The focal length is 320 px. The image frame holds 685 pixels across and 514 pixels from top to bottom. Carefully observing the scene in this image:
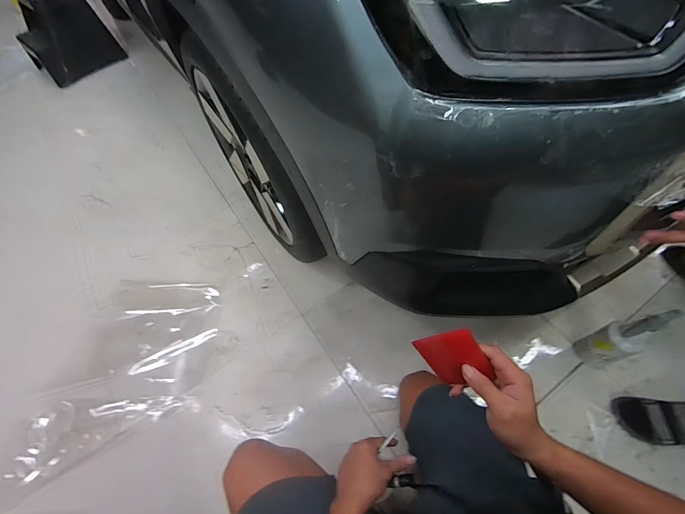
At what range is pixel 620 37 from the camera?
1.064 ft

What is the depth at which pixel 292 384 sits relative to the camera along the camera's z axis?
3.064 feet

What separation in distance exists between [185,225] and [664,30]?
4.589 feet

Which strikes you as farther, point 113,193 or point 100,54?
point 100,54

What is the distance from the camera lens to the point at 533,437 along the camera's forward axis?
1.247ft

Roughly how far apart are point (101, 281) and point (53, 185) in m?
0.566

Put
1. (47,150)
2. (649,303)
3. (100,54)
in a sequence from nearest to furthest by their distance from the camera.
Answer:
(649,303) < (47,150) < (100,54)

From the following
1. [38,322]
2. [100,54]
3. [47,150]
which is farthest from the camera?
[100,54]

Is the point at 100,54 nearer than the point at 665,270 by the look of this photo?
No

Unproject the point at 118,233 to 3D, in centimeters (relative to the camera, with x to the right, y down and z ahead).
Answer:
(-90.7, -9.4, 130.1)

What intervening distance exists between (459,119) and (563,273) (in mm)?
526

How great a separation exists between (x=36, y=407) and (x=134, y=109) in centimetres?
144.6

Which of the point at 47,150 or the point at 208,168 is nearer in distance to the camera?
the point at 208,168

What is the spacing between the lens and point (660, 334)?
0.895m

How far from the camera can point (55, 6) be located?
171.8 cm

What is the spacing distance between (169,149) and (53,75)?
1.066 metres

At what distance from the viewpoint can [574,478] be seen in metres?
0.365

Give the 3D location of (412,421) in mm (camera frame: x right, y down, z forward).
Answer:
(153, 360, 703)

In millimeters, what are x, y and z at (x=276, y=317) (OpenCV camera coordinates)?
(-216, 197, 1051)

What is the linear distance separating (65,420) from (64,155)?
4.177 ft

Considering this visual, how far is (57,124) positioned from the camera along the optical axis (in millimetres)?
1711

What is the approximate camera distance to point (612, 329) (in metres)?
0.779

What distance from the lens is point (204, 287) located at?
45.82 inches
